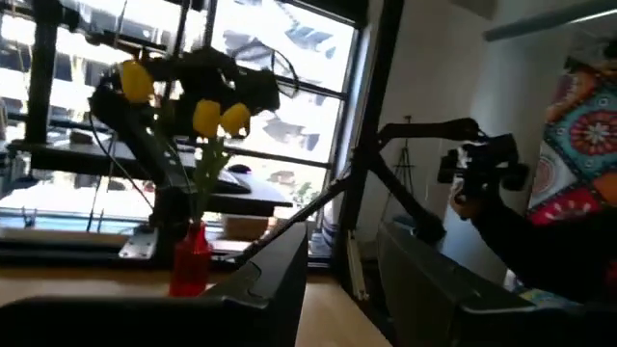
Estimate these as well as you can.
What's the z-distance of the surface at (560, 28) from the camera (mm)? 2505 millimeters
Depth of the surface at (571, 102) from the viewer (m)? 1.579 meters
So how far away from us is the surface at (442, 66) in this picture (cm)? 320.4 centimeters
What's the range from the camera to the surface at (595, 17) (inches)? 85.2 inches
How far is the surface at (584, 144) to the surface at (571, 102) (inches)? 9.0 inches
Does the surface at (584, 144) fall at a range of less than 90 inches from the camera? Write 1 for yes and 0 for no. 1
